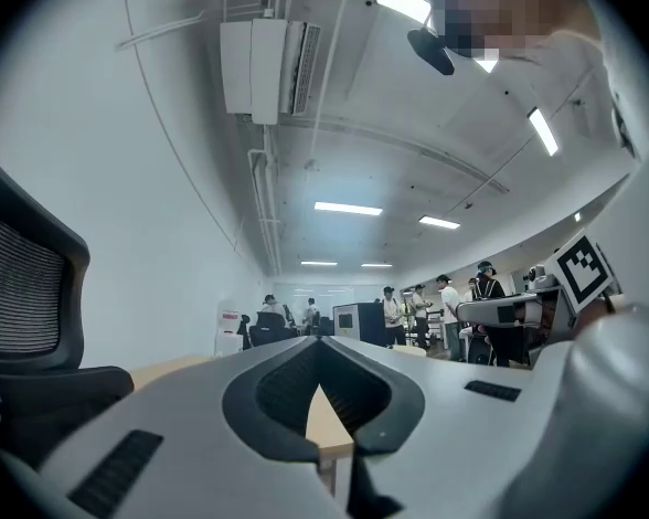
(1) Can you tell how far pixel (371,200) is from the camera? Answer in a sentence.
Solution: In camera coordinates, pixel (371,200) has a depth of 3.903 m.
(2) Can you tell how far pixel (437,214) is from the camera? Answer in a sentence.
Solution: In camera coordinates, pixel (437,214) has a depth of 4.355 m.
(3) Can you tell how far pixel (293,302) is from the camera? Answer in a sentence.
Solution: In camera coordinates, pixel (293,302) has a depth of 5.537 m.
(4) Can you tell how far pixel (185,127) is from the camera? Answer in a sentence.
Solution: In camera coordinates, pixel (185,127) has a depth of 0.839 m.
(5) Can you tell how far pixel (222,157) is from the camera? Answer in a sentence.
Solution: In camera coordinates, pixel (222,157) has a depth of 1.628 m.
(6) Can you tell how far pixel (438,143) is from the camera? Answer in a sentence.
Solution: In camera coordinates, pixel (438,143) has a depth of 2.014 m.
